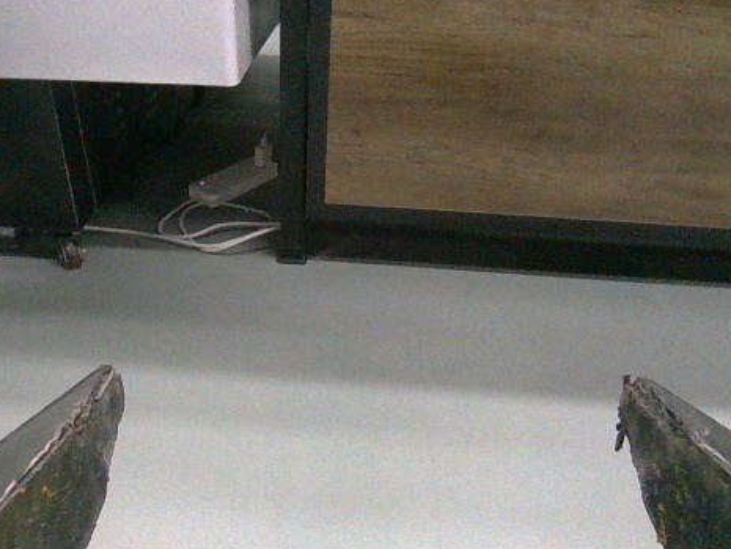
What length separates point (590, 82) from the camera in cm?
89.2

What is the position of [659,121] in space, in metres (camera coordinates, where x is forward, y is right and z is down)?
(0.921, 0.418, -0.218)

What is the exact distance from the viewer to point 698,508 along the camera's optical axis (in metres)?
0.086

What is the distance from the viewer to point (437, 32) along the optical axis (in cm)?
86.0

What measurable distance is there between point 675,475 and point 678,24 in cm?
92.1

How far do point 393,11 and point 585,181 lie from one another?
386 millimetres

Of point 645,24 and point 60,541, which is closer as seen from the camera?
point 60,541

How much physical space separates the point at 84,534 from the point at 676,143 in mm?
1011

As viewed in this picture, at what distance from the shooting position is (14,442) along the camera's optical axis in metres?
0.075

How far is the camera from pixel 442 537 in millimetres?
689

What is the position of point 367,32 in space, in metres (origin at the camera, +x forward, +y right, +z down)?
(0.859, 0.001, -0.334)

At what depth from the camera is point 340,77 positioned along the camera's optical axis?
89.0 centimetres

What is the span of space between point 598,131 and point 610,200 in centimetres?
12.1

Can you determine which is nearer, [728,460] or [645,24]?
[728,460]

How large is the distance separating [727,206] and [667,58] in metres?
0.275

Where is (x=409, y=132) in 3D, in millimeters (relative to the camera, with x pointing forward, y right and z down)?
(935, 64, -210)

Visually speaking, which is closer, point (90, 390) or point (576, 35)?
point (90, 390)

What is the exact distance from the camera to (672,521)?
9.1cm

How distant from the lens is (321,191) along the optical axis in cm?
99.9

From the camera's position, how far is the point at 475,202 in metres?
1.004
